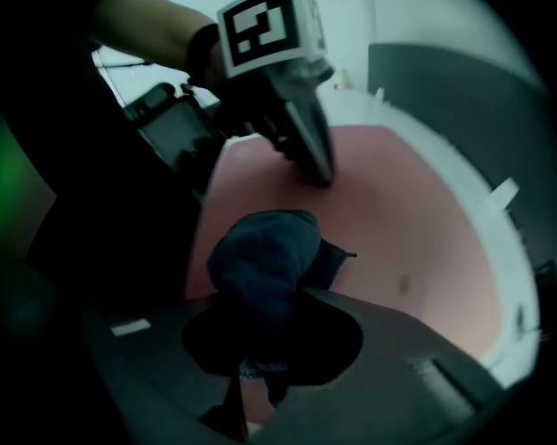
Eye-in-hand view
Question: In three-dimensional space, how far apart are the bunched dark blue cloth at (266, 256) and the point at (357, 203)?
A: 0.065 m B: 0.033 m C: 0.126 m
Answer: C

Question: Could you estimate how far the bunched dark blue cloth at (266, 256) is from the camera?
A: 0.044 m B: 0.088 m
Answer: B

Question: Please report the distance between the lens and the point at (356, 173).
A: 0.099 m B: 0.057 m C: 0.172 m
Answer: C

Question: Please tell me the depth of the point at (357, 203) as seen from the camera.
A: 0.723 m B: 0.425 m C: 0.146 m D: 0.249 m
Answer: C

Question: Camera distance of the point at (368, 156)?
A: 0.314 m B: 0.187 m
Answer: B

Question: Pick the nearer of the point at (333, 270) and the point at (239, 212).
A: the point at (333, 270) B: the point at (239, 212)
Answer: A

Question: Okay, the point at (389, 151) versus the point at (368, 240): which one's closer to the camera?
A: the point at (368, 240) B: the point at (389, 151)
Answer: A

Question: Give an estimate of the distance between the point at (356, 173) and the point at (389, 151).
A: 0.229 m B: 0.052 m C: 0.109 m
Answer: C

